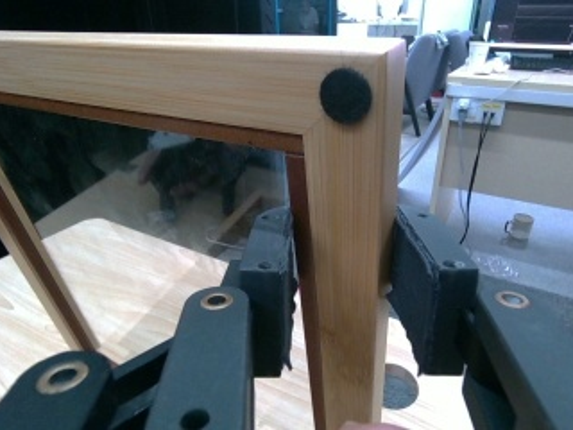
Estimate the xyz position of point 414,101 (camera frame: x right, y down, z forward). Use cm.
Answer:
(103.2, -91.6, 306.7)

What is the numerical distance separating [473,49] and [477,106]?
350mm

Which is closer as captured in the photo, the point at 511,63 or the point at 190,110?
the point at 190,110

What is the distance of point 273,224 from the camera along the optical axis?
89 millimetres

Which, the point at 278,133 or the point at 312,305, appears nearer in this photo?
the point at 278,133

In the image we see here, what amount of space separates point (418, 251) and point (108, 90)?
3.47 inches

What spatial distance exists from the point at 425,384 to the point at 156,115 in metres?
0.344

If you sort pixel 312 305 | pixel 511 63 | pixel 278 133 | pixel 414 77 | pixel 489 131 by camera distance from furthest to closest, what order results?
pixel 414 77 > pixel 511 63 > pixel 489 131 > pixel 312 305 > pixel 278 133

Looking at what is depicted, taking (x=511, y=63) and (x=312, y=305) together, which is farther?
(x=511, y=63)

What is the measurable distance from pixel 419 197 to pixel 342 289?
2117 mm

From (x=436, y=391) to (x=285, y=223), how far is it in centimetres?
32.5

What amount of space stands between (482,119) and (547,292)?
70.4cm

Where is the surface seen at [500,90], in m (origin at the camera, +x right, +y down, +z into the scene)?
(0.701, -0.408, 1.226)

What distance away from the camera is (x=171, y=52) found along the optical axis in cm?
8.7

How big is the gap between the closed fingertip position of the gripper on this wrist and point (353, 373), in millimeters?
40

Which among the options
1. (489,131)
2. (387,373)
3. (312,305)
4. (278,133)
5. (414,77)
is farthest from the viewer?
(414,77)

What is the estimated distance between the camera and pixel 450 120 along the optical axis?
4.450 feet

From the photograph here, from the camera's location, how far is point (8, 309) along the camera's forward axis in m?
0.474

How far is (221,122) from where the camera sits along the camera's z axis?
0.090 m

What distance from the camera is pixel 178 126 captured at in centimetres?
9.9

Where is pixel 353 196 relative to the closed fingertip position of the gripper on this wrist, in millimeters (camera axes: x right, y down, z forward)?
(-2, -10, -30)

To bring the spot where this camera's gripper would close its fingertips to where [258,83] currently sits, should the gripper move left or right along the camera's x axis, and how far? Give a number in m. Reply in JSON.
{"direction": "left", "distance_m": 0.022}

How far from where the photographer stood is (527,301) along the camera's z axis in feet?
0.215

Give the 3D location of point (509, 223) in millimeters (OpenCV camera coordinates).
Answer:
(1041, 37, 1749)

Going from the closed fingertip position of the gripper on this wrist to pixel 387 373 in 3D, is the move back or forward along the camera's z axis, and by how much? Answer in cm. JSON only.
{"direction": "forward", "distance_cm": 25.0}

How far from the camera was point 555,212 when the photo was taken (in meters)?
1.901

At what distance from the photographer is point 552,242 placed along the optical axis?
1680 millimetres
